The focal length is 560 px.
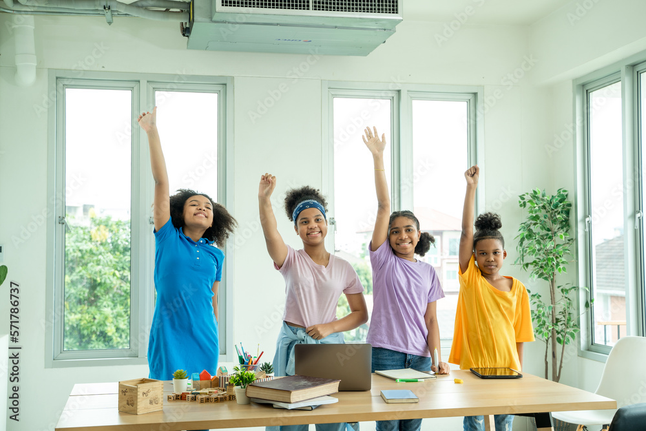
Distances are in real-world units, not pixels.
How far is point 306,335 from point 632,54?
282 cm

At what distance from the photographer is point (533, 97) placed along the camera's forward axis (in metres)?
4.23

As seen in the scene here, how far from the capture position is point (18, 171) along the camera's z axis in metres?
3.55

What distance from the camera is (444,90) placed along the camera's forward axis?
162 inches

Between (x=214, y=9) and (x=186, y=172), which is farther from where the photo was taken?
(x=186, y=172)

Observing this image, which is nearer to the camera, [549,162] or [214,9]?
[214,9]

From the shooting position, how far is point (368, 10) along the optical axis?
10.2 feet

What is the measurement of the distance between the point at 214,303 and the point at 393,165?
1.88 m

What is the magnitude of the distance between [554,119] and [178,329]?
3.22 meters

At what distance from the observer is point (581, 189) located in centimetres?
395

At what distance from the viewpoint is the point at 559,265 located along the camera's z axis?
382 centimetres

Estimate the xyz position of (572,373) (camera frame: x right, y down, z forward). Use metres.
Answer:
(1.78, 1.12, 3.98)

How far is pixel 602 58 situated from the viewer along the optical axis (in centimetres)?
359

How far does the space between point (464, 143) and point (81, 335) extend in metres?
3.04

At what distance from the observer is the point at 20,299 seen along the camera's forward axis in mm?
3518

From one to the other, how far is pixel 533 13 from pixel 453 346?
8.51 ft

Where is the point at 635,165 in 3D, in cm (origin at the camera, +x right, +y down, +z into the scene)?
(196, -31, 350)

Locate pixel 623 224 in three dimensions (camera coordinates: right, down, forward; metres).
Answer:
(1.92, 0.06, 3.57)

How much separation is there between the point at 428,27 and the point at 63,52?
252 centimetres

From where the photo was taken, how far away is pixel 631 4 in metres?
3.30
